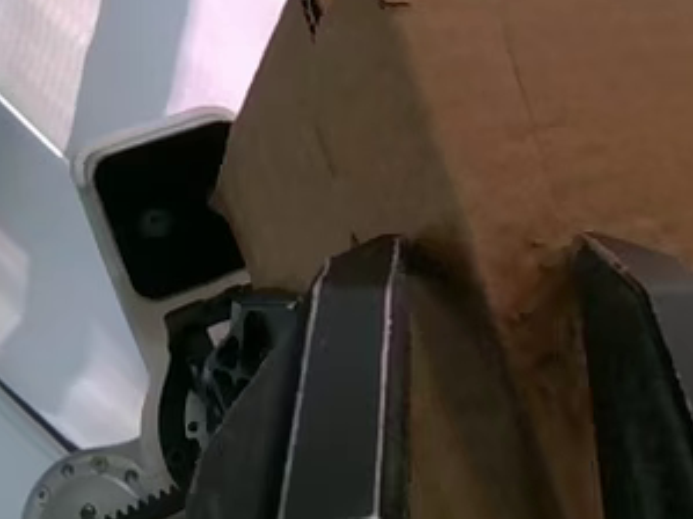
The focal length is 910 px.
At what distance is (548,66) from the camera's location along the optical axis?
109mm

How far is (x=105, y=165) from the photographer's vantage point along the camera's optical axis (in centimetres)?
23.2

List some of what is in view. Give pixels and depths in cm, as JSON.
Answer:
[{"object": "cardboard", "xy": [562, 110], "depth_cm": 10.8}]

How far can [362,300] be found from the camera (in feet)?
0.265

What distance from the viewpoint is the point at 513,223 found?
0.100 metres

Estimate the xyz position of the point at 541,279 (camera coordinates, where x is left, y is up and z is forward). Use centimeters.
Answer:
(-2.2, -0.2, 10.0)

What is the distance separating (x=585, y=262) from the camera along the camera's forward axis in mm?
97

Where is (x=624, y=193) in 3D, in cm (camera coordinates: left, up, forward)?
(-3.4, 0.8, 10.9)

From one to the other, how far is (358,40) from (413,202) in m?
0.021

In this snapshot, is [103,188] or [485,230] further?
[103,188]

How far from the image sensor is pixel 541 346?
0.319ft

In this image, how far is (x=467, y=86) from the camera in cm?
10.3

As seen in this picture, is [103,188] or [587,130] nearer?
[587,130]

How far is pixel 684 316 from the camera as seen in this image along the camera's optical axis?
0.243 feet

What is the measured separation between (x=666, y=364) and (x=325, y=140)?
72mm
